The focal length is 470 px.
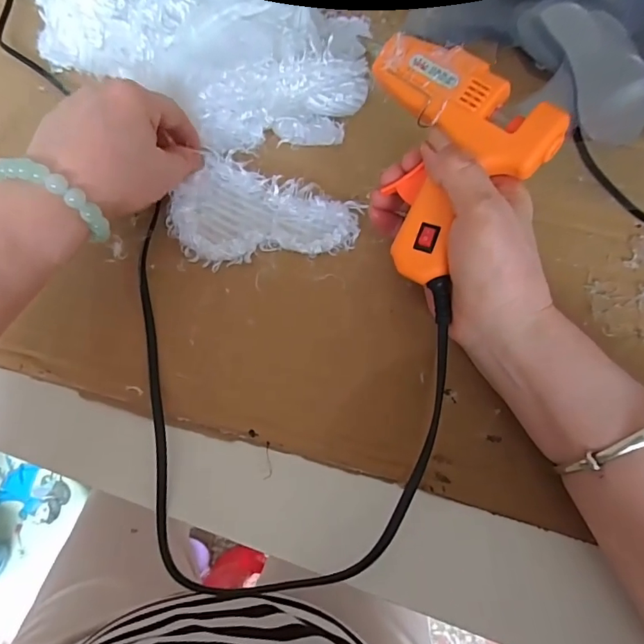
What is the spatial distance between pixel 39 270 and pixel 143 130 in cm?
10.0

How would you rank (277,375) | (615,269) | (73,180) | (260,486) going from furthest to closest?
1. (260,486)
2. (615,269)
3. (277,375)
4. (73,180)

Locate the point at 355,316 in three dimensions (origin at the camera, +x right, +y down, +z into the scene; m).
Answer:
(0.021, -0.003, 0.289)

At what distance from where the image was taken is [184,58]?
332mm

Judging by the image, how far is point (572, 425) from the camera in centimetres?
21.7

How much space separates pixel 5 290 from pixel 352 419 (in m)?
0.185

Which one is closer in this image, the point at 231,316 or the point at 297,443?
the point at 297,443

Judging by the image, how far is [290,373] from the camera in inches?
10.90

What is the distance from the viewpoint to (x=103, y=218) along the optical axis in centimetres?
24.4

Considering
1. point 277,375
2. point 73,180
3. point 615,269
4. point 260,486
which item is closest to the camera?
point 73,180

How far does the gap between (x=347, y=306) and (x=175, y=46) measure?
0.223 meters

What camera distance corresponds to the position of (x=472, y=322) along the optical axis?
24.3 cm

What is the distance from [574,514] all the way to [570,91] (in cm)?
30.7

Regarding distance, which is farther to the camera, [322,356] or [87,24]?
[87,24]

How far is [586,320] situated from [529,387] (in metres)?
0.089

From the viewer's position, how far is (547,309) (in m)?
0.232

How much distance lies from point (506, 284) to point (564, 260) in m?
0.115

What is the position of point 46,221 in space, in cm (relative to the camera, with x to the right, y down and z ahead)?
(-13.5, -4.9, 22.9)

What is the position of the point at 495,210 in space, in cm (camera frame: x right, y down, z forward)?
(8.3, -5.3, 22.4)

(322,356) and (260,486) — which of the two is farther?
(260,486)

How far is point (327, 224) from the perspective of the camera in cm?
31.2

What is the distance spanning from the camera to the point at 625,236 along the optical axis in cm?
32.1

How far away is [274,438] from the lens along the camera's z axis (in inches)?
10.29
